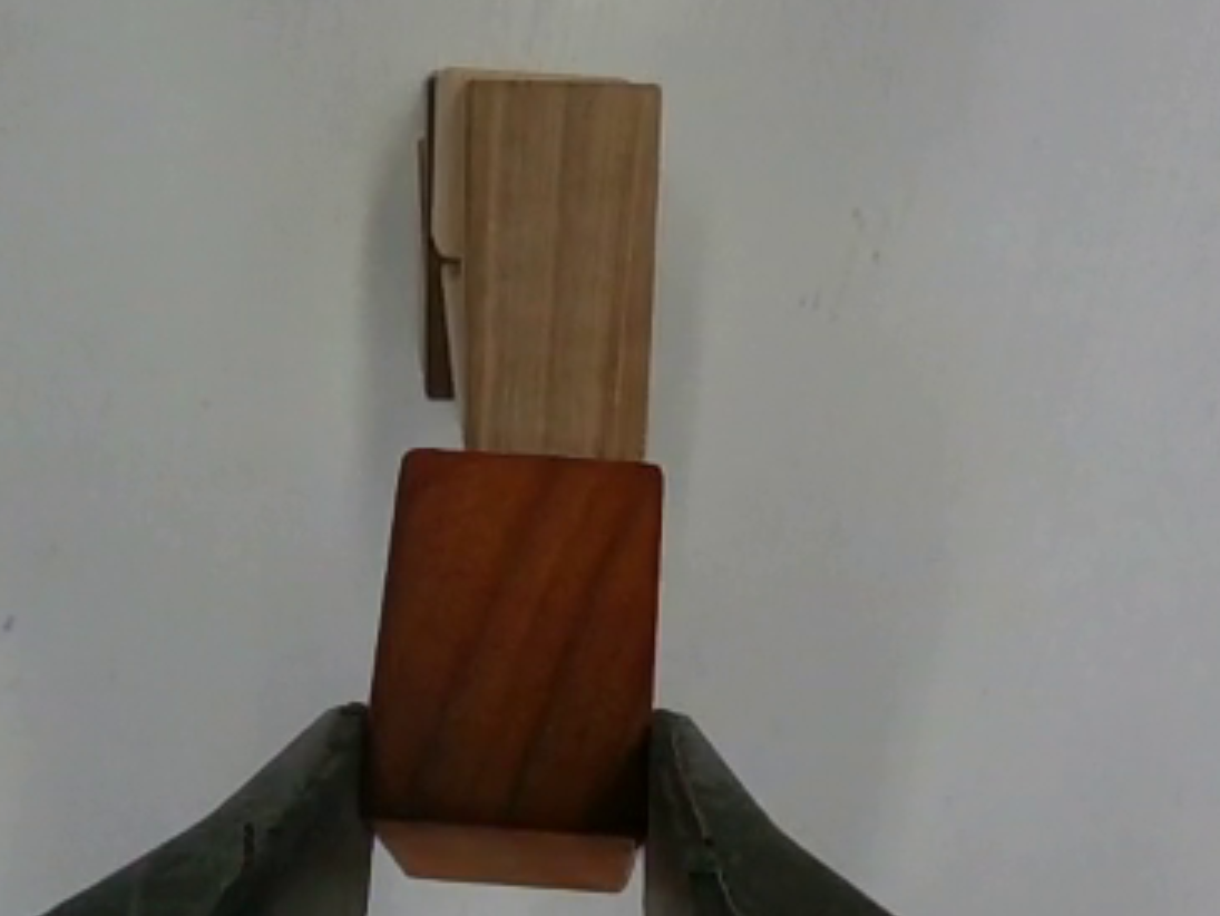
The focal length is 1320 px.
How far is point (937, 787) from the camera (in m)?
0.370
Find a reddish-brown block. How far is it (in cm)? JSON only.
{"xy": [523, 563], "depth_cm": 14.1}
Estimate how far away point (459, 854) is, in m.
0.146
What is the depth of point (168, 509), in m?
0.316
